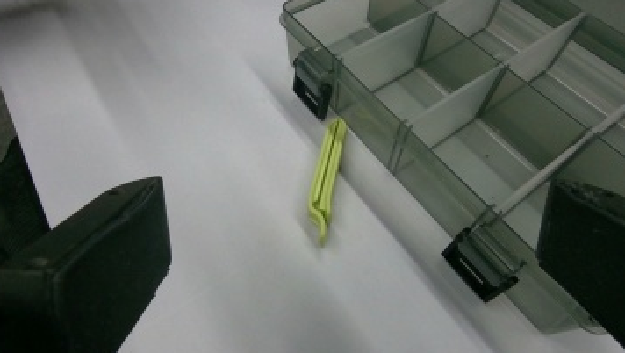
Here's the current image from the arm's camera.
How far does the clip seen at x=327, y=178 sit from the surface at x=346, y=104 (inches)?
approx 1.6 inches
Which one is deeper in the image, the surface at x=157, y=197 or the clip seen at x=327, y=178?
Looks like the clip seen at x=327, y=178.
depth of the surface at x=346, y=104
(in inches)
I'd say 7.5 inches.
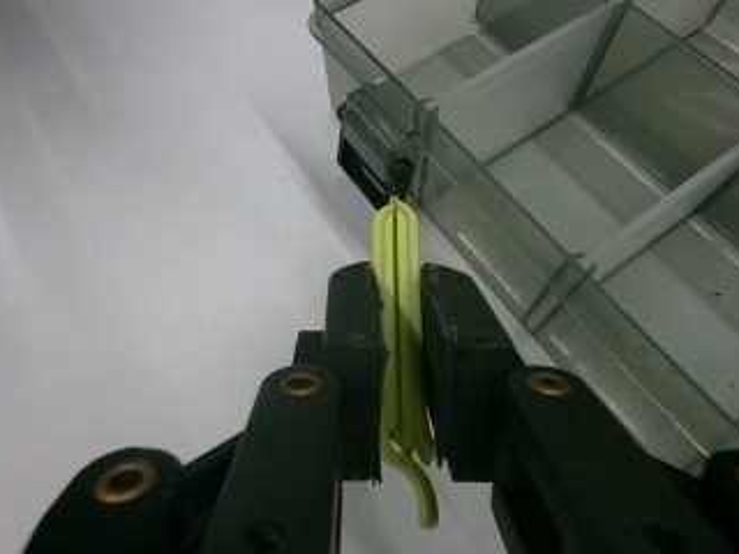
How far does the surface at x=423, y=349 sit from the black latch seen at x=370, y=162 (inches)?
approx 2.4 inches
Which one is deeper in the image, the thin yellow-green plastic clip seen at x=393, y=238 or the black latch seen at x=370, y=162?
Looks like the black latch.
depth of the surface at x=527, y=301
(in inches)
I'd say 4.8 inches.
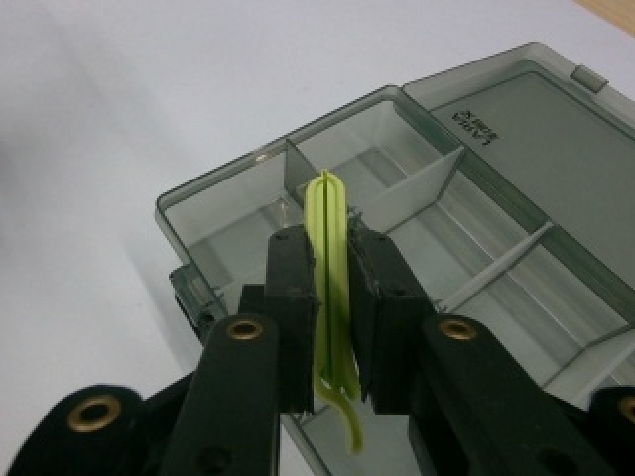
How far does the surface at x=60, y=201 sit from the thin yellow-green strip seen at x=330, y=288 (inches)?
approx 7.2 inches
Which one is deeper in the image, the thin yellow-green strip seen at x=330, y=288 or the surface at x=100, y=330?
Looks like the surface at x=100, y=330.
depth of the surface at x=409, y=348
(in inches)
I'd say 2.9 inches.
